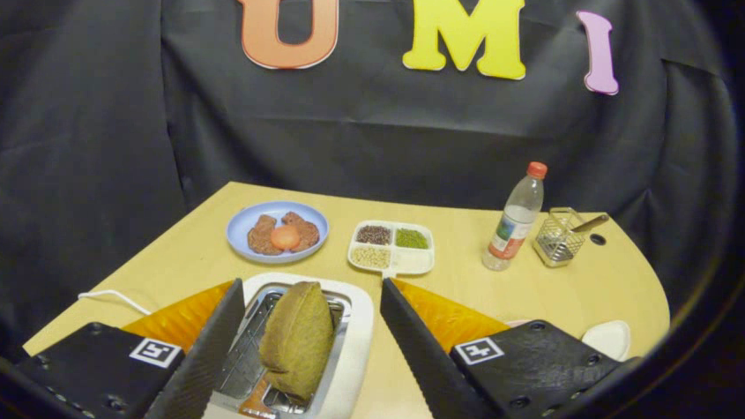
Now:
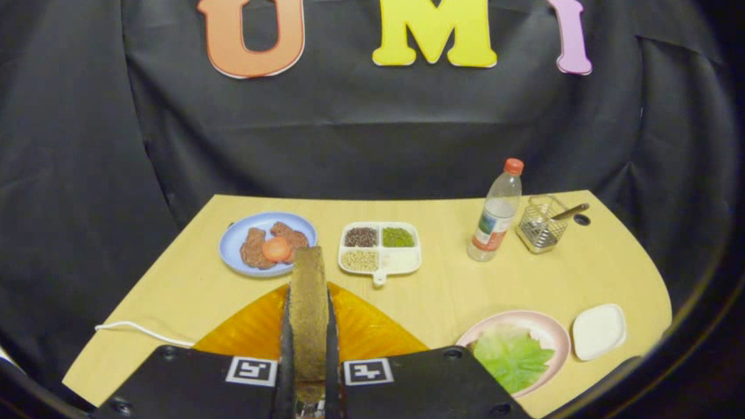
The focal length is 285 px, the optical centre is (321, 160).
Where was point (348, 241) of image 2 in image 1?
[360, 237]
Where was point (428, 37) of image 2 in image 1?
[458, 44]
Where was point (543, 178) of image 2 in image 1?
[563, 199]
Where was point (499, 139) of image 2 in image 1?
[522, 153]
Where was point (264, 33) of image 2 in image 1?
[298, 27]
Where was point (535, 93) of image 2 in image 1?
[561, 109]
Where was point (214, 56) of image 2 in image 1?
[247, 45]
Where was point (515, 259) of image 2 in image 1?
[529, 271]
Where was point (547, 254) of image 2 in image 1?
[561, 269]
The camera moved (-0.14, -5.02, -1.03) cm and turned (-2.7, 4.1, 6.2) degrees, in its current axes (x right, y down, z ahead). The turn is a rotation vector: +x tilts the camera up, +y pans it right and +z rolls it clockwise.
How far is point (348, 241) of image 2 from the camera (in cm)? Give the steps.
In image 1: (360, 237)
Lens distortion: too large to triangulate
Estimated depth ≈ 55.9 cm
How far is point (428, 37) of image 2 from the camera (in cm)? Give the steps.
In image 1: (458, 44)
Lens distortion: too large to triangulate
Estimated depth ≈ 66.8 cm
